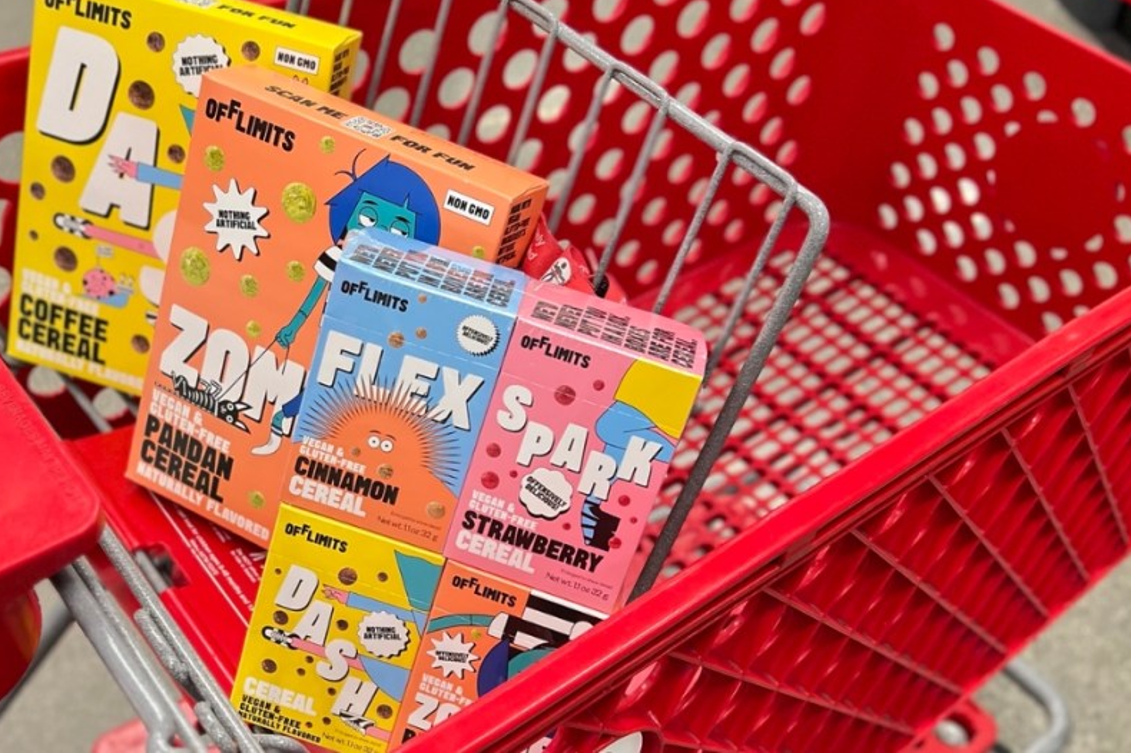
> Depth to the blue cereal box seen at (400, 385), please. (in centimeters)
101.2 centimeters
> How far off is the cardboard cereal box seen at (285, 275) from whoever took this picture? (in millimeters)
1103 millimeters
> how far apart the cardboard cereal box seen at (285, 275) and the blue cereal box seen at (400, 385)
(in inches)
4.9 inches
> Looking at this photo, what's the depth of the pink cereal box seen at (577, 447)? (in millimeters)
1006 millimeters
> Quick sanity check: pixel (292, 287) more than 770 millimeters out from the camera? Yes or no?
yes
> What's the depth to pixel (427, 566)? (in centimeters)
104.7 centimeters
